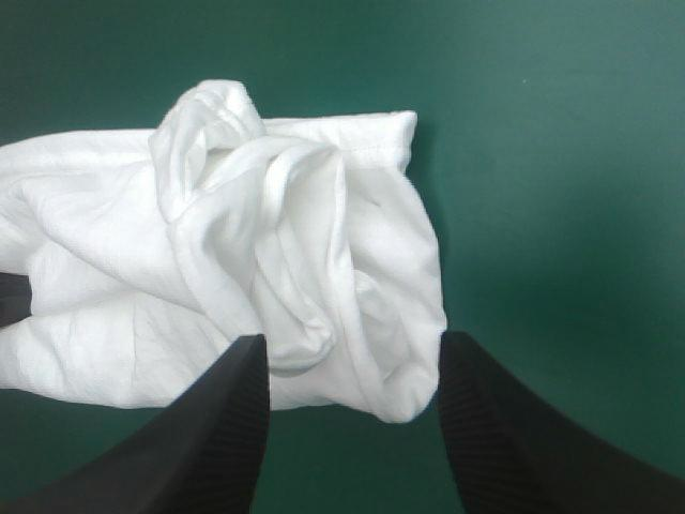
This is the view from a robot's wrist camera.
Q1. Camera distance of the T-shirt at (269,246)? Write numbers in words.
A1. Eighteen centimetres.

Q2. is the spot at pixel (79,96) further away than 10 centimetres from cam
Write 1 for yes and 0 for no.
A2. 1

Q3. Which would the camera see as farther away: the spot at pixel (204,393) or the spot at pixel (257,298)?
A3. The spot at pixel (257,298).

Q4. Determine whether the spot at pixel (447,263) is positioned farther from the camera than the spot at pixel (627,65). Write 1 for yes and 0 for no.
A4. 1

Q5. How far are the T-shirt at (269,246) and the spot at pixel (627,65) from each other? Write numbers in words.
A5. Thirteen centimetres.

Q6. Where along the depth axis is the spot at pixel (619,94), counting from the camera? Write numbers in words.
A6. Seventeen centimetres.

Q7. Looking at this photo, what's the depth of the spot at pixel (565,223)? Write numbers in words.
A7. Eighteen centimetres.

